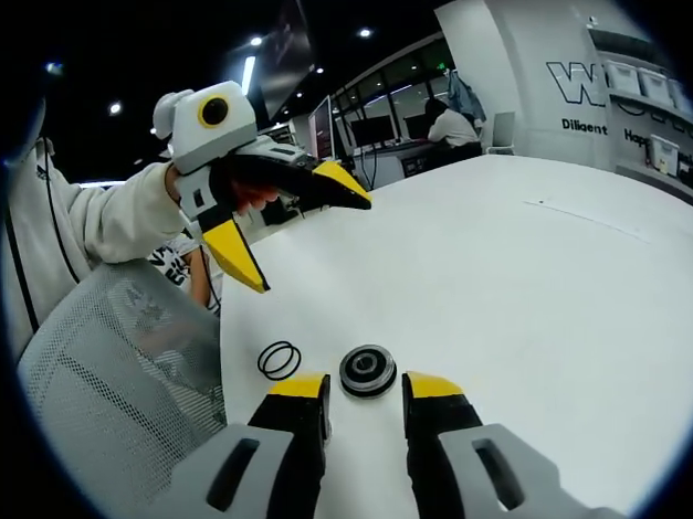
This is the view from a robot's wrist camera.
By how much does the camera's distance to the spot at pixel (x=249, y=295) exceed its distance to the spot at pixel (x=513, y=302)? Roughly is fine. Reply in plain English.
I'd say 17 centimetres.
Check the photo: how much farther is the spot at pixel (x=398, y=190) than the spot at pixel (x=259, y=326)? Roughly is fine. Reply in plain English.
Approximately 36 centimetres.
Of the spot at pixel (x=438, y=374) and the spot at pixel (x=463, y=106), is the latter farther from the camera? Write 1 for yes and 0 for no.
1
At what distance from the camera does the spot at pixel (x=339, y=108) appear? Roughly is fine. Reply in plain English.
424 centimetres, roughly.
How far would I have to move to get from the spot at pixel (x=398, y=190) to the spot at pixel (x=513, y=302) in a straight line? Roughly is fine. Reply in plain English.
Around 51 centimetres.
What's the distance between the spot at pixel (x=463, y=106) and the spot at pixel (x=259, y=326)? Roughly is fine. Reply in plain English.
Straight line: 246 centimetres.
